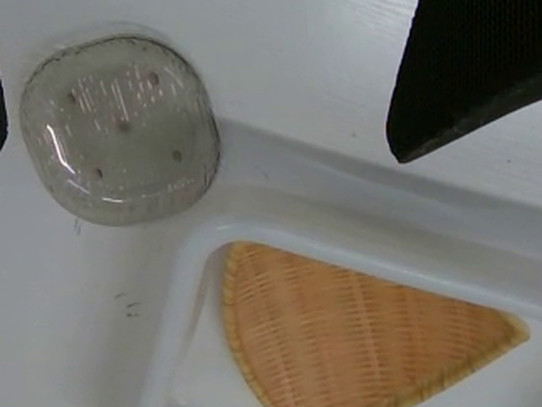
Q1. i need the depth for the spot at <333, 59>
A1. 47.7 cm

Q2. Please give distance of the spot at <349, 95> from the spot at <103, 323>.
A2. 29.2 cm

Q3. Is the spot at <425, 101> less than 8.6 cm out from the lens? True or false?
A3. false

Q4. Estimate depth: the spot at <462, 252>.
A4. 51.0 cm

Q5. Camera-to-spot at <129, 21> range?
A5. 45.9 cm

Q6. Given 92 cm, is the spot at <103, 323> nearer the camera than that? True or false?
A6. true

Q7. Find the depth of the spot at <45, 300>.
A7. 56.7 cm

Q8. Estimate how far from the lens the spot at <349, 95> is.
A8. 48.9 cm

